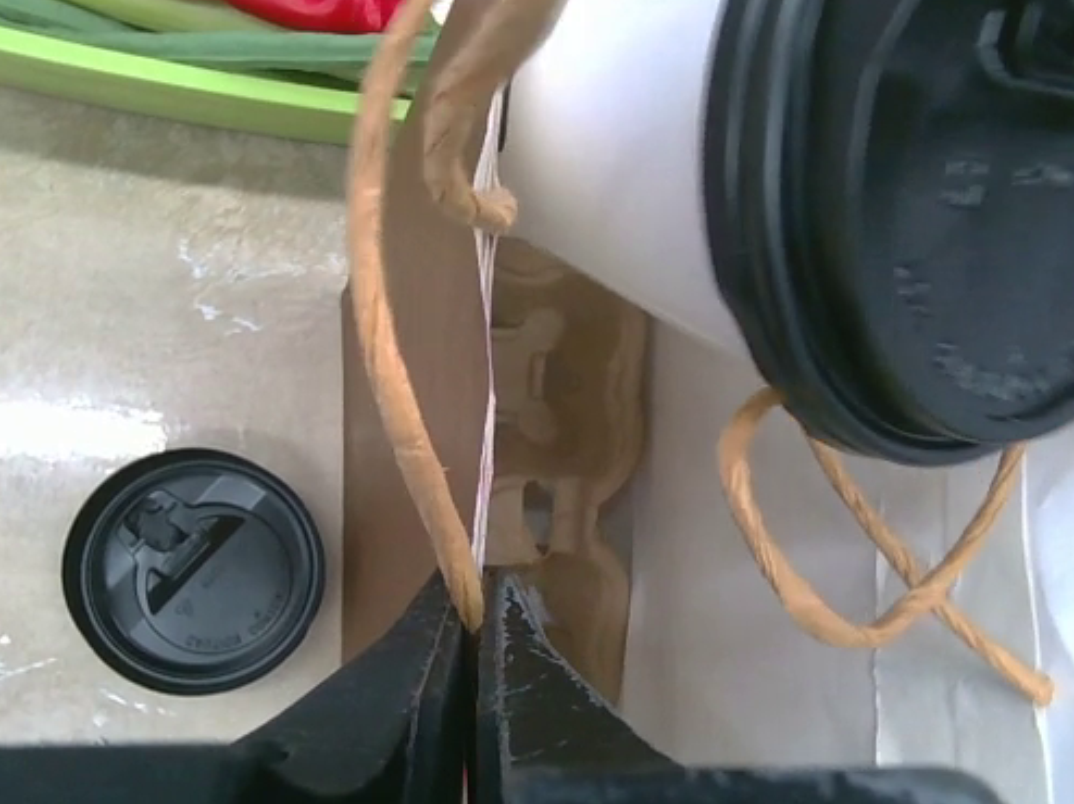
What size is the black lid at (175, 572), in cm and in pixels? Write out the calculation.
Real span ~ 9.4 cm
Opposite edges: (64, 572), (322, 572)
Apparent span = 322 - 64 = 258 px
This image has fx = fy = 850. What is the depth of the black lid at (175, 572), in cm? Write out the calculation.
Depth = focal length * real span / apparent span = 850 * 9.4 / 258 = 31.0 cm
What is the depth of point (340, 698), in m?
0.088
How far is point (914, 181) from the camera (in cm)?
9.3
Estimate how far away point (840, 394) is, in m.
0.106
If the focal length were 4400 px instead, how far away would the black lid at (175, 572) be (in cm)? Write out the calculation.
Depth = focal length * real span / apparent span = 4400 * 9.4 / 258 = 160.3 cm
